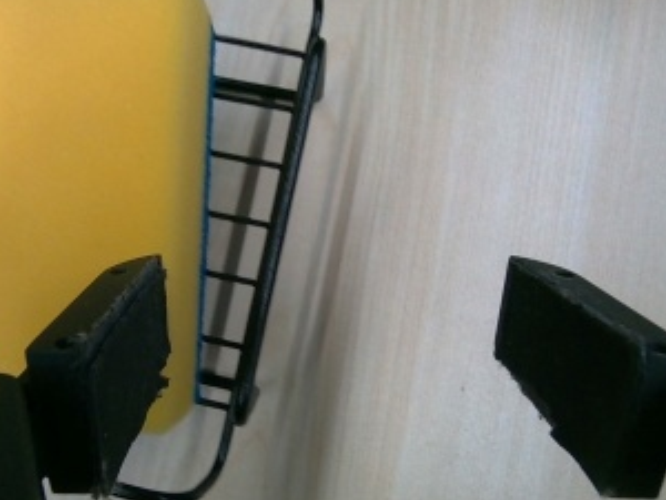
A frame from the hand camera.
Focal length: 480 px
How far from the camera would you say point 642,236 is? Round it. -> 7 inches
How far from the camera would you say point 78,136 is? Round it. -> 4 inches
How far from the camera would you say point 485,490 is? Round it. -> 7 inches
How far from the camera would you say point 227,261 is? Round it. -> 7 inches
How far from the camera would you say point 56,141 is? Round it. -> 4 inches
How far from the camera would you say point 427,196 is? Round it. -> 7 inches
